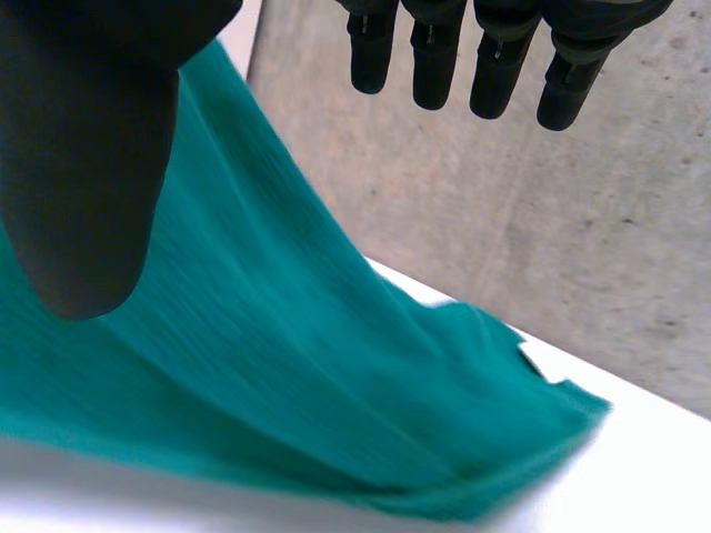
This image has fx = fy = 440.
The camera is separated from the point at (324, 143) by 75.3 centimeters.
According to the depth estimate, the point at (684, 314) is 45.6 centimeters from the camera.
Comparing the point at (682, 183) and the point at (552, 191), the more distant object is the point at (552, 191).
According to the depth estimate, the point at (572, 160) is 51.6 centimeters from the camera.
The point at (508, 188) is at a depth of 56.5 centimeters.
